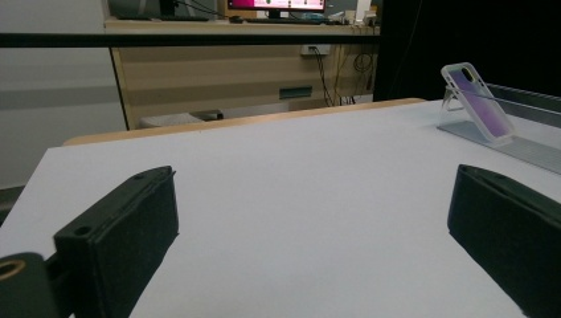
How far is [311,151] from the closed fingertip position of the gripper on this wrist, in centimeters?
29.1

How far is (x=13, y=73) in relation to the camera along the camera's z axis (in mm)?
1114

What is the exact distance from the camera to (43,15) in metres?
1.061

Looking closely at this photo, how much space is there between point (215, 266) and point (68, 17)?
1.326 meters

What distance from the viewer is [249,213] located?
0.890ft

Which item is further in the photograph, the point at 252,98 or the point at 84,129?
the point at 252,98

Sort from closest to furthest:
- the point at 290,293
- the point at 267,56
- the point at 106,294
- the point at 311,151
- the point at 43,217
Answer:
the point at 106,294 < the point at 290,293 < the point at 43,217 < the point at 311,151 < the point at 267,56

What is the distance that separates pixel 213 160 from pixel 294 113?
29.7 cm

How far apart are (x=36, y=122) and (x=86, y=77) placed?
28.3 centimetres

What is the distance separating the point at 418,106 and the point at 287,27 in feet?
3.528

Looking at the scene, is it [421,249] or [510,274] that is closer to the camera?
[510,274]

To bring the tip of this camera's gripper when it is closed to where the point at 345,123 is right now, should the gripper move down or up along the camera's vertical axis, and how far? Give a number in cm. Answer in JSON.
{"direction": "up", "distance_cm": 6.9}

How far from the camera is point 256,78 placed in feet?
5.124

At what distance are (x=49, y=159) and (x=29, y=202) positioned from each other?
0.100m

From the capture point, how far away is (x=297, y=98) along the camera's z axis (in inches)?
67.80

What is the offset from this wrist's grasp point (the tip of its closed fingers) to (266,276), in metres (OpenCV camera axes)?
(-0.020, 0.077, 0.093)

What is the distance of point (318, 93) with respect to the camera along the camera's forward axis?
176.5 cm

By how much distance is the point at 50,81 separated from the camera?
1171 mm

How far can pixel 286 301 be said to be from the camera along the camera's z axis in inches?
7.39

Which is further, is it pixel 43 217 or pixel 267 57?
pixel 267 57

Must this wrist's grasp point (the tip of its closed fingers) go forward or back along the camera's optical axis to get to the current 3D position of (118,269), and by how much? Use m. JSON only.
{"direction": "back", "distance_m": 0.051}

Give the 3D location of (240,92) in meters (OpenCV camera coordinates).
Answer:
(-0.224, -0.362, 1.558)

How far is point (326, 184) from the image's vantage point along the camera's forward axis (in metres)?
0.323

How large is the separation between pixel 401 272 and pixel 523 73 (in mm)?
1124

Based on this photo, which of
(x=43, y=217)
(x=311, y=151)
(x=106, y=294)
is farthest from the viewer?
(x=311, y=151)

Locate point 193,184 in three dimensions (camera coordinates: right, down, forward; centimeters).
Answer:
(-9.6, 2.8, 31.5)

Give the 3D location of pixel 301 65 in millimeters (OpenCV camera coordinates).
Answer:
(111, -531, 1635)
